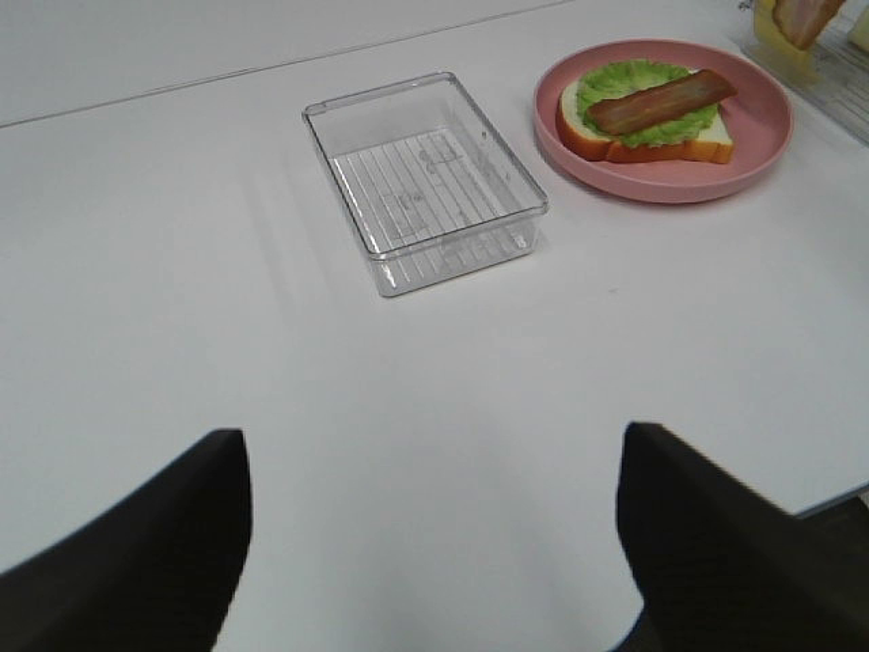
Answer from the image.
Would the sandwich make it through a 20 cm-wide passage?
Yes.
